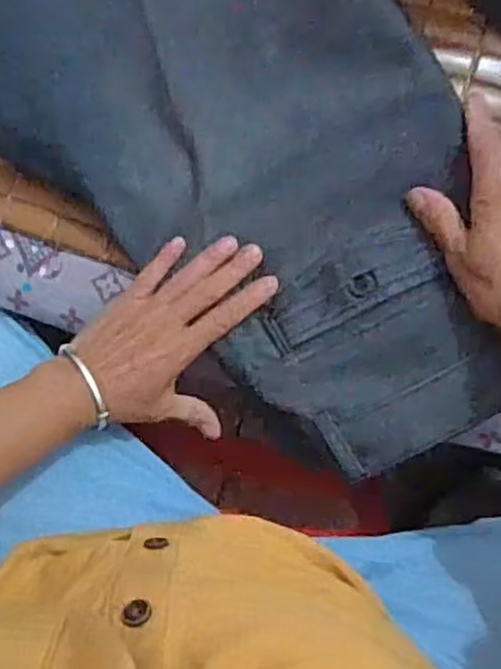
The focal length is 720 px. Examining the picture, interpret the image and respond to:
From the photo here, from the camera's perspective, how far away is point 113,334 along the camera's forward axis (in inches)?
18.59

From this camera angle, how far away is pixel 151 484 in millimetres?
489

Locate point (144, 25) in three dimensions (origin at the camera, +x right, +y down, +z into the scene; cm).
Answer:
(-7.7, -21.5, 51.1)

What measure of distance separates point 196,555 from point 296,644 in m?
0.07

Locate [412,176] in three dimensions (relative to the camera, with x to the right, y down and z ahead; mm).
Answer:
(101, -102, 498)

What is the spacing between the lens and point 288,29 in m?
0.51

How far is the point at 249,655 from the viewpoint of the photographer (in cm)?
28.0

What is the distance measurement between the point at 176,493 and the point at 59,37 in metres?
0.33

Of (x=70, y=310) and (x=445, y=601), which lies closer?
(x=445, y=601)

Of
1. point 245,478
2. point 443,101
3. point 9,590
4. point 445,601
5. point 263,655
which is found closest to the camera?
point 263,655

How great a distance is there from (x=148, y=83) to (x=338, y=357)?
0.23 metres

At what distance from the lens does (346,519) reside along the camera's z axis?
0.73 meters

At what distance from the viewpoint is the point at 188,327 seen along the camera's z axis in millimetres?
485

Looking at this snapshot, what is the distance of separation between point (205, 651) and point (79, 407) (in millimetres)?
206

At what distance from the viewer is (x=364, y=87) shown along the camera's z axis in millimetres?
505

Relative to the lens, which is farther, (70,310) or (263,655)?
(70,310)

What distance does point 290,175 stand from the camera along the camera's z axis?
0.50m

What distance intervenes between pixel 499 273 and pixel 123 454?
0.27 meters

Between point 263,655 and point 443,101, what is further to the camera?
point 443,101

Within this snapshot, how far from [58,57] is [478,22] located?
0.29 meters

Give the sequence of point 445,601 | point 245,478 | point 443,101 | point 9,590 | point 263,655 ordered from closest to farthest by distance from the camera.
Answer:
1. point 263,655
2. point 9,590
3. point 445,601
4. point 443,101
5. point 245,478

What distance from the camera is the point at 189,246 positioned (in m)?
0.50

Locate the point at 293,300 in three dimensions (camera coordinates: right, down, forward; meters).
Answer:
(0.026, -0.022, 0.496)
